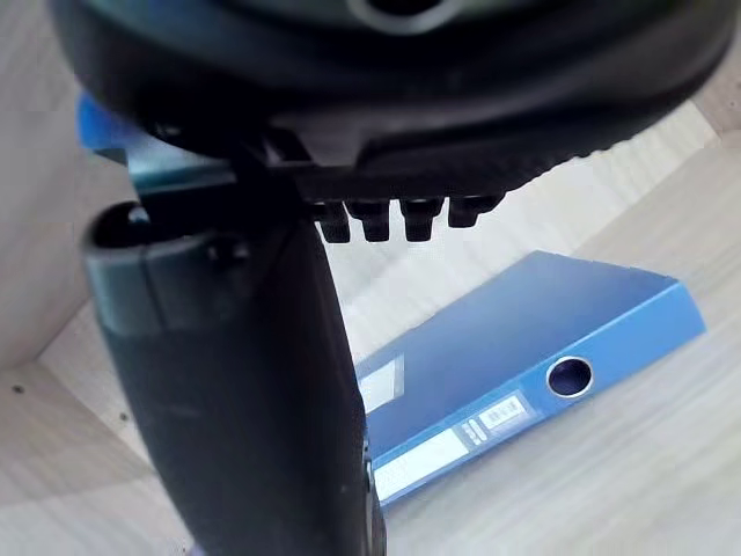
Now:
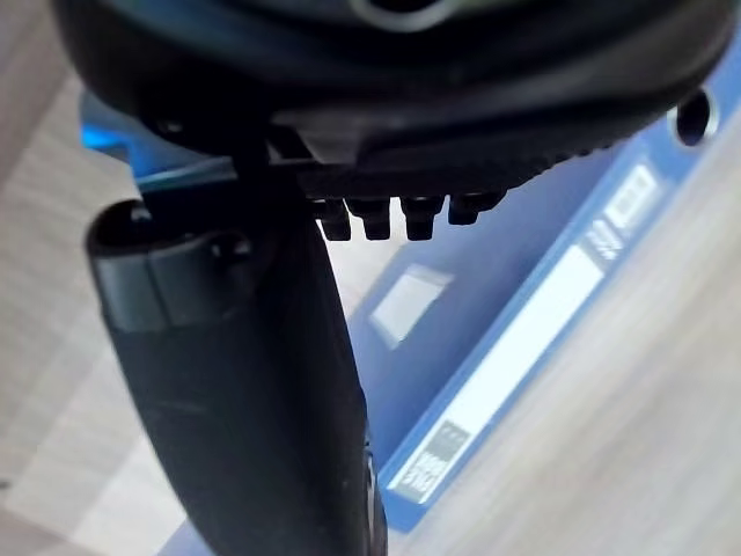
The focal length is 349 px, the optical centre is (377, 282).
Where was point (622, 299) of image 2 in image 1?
[687, 364]
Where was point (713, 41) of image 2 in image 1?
on the gripper
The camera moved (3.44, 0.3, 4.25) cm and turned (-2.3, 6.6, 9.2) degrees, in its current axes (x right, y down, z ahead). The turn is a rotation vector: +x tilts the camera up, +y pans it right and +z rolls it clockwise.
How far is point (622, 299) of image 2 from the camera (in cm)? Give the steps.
Same point in image 1: (687, 364)
Lens distortion: small
Without the rotation = (687, 364) rotated by (2.3, -6.6, -9.2) degrees = (627, 300)
Shift in x = 627 - 622 = 5 px, too small to triangulate
Estimated depth: about 18.2 cm
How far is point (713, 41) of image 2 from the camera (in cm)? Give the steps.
Same point in image 1: it moves with the camera, so can't triangulate
Estimated depth: about 4.1 cm
